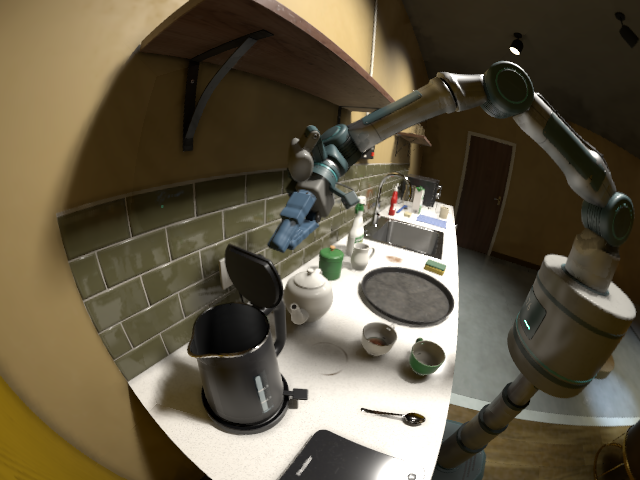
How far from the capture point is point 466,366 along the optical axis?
4.847ft

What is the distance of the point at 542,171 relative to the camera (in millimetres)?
2740

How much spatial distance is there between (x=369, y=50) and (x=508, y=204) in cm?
377.6

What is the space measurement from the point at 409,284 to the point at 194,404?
806 millimetres

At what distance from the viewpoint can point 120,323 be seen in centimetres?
34.0

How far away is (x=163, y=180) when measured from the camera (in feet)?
1.240

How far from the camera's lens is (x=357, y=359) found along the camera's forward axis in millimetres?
538

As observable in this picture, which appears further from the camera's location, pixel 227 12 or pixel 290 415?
pixel 290 415

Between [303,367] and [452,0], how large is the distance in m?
2.454

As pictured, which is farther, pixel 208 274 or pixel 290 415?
pixel 208 274

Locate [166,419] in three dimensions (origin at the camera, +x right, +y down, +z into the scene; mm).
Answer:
(-299, 349, 310)

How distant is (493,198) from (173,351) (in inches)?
178.34

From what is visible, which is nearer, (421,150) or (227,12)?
(227,12)

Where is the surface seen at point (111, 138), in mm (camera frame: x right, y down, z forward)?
(-335, -163, 261)

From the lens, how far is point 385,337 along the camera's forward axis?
1.904ft

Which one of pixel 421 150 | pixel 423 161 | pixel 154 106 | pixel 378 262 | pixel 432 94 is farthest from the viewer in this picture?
pixel 423 161

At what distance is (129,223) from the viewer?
0.333 metres

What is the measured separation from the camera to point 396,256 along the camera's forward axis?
1117mm

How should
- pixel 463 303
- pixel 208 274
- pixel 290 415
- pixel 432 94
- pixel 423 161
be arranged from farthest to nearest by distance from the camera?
pixel 423 161 > pixel 463 303 > pixel 208 274 > pixel 290 415 > pixel 432 94

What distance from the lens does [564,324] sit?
310 mm

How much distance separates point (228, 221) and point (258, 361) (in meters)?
0.356

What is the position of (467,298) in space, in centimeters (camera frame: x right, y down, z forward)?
(170.3, 67.6, 237.9)

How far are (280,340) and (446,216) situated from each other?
190.6cm
